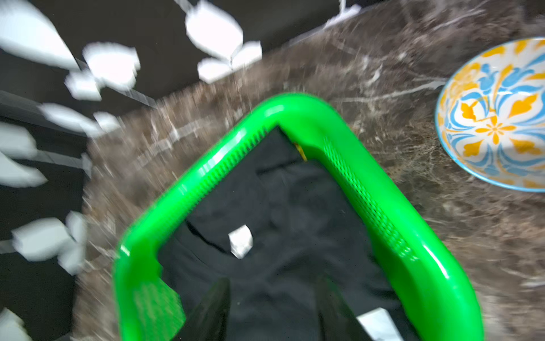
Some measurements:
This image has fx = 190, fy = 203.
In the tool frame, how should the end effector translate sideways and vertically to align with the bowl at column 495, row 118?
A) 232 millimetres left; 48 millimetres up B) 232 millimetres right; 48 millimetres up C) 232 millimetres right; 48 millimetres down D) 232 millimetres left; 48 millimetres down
B) 232 millimetres right; 48 millimetres up
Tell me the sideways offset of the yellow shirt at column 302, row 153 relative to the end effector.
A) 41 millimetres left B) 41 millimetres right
B) 41 millimetres right
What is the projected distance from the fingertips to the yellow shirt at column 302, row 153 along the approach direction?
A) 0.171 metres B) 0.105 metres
A) 0.171 metres
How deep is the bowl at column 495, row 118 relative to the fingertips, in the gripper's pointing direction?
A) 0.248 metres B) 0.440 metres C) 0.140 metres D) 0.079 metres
C) 0.140 metres
